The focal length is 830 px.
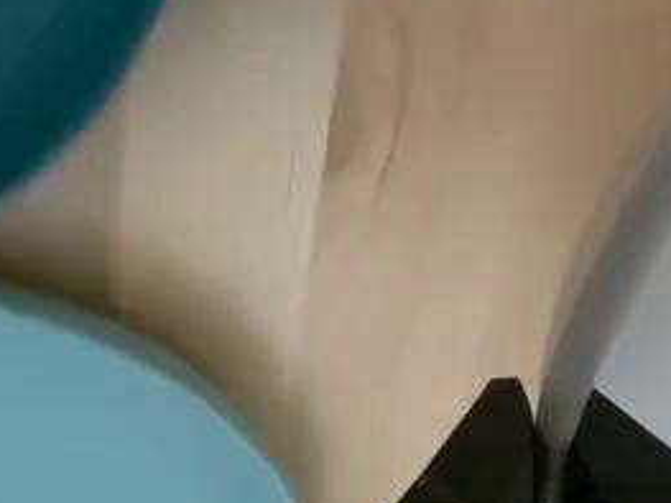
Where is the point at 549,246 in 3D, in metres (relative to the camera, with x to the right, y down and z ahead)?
(0.053, -0.001, 0.199)

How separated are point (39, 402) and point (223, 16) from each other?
10.4 cm

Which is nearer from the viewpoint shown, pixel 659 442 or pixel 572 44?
pixel 659 442

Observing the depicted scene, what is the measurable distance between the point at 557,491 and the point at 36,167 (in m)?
0.12

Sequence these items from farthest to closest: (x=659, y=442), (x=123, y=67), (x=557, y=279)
(x=557, y=279)
(x=123, y=67)
(x=659, y=442)

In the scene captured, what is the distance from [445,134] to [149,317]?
0.08 metres

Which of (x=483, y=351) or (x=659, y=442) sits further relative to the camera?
(x=483, y=351)

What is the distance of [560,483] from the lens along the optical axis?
0.09 metres

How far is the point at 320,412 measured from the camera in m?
0.22

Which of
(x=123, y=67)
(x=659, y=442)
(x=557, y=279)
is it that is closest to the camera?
(x=659, y=442)

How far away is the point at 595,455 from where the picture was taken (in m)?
0.08

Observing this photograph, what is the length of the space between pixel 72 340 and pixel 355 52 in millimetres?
92

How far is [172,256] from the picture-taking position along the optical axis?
20.1 cm

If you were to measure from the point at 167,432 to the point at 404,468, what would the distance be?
0.217 ft

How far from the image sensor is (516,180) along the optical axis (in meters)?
0.19

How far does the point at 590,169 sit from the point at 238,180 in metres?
0.08

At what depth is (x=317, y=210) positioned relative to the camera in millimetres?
195

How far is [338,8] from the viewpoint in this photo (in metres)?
0.17

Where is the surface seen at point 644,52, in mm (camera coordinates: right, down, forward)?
(68, -44, 175)

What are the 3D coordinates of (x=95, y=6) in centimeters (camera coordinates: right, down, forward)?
(-4.4, -4.6, 16.4)

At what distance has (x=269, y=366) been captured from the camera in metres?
0.22

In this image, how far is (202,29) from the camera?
175 mm

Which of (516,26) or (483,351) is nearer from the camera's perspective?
(516,26)
